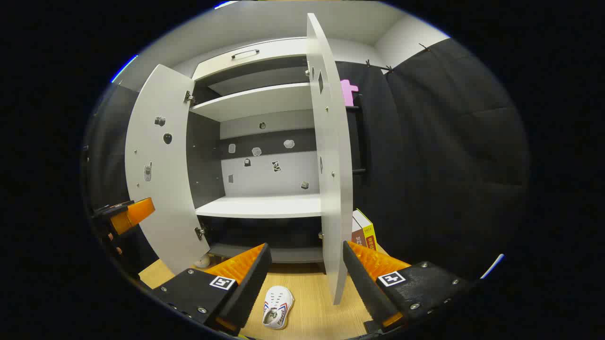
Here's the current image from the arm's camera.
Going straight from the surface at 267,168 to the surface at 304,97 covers 14.7 in.
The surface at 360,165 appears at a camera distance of 30.1 in.
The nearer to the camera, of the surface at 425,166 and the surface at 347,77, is the surface at 425,166.
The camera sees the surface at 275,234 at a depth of 24.4 in.
